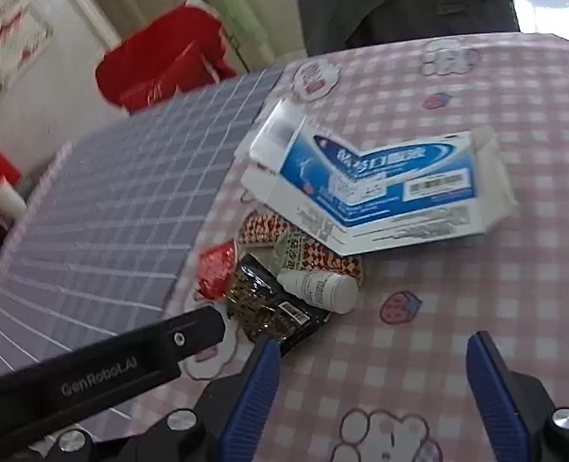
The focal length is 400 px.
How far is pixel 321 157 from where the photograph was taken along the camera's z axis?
0.948 ft

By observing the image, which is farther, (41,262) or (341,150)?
(41,262)

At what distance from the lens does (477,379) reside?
0.098 m

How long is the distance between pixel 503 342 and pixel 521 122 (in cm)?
18.3

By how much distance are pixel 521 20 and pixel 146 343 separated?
211.3 centimetres

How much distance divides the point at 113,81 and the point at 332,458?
1.156m

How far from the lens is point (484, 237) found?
22.7 cm

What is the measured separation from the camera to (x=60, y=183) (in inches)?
28.17

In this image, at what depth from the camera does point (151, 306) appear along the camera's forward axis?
0.348 meters

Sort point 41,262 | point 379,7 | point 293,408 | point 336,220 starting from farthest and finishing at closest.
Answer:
point 379,7 > point 41,262 > point 336,220 > point 293,408

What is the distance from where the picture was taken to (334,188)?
279 mm

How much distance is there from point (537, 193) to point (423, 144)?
0.326ft

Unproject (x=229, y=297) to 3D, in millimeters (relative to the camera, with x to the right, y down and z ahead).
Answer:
(-40, 46, 274)

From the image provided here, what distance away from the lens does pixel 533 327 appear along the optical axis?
0.179 metres

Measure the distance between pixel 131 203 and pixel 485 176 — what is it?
1.367 feet

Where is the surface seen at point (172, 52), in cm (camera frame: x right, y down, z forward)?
(-32.3, -47.2, 96.1)

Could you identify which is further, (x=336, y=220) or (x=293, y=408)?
(x=336, y=220)

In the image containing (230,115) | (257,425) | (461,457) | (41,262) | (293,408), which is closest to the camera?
(257,425)

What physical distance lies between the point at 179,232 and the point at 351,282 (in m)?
0.212

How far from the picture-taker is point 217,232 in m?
0.360

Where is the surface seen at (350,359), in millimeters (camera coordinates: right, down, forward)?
(38, 78, 226)

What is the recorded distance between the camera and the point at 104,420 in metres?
0.301

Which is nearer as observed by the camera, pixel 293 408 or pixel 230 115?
pixel 293 408
